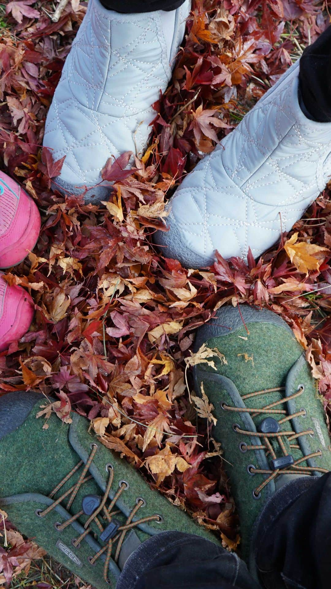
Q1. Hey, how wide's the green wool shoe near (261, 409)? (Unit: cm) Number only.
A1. 9.8

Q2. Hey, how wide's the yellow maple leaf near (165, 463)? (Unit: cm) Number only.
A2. 3.6

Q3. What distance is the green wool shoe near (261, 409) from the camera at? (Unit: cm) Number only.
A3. 49.2

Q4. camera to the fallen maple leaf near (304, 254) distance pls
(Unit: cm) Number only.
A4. 50.6

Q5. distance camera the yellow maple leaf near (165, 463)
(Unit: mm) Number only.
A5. 487

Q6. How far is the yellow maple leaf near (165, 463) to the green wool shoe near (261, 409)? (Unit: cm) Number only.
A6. 10.0

